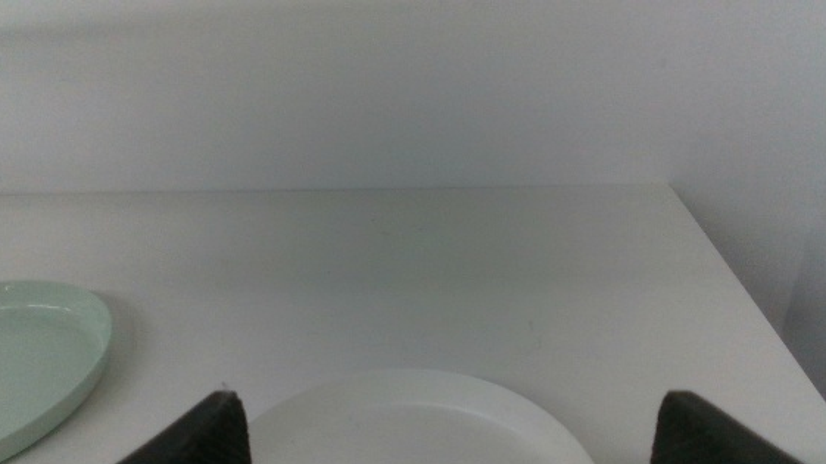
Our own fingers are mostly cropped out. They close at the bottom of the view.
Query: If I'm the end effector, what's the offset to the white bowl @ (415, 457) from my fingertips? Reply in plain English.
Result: Estimate: 0.5 centimeters to the left, 12.8 centimeters down and 17.5 centimeters forward.
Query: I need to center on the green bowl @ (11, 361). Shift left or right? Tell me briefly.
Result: Should be left.
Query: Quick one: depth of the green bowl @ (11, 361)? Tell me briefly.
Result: Somewhere near 41.2 centimeters.
